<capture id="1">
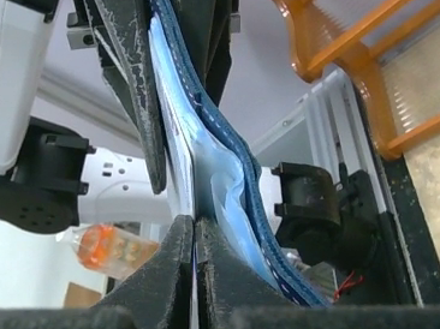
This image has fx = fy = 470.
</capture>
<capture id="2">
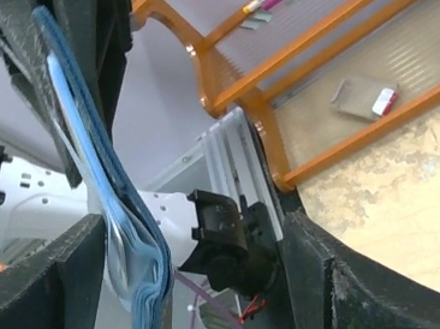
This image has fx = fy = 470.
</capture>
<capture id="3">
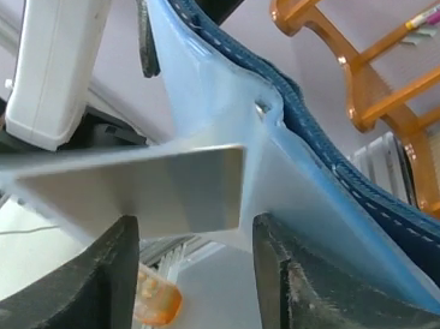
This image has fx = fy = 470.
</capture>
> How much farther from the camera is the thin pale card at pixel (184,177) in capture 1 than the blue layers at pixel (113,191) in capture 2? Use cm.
2.4 cm.
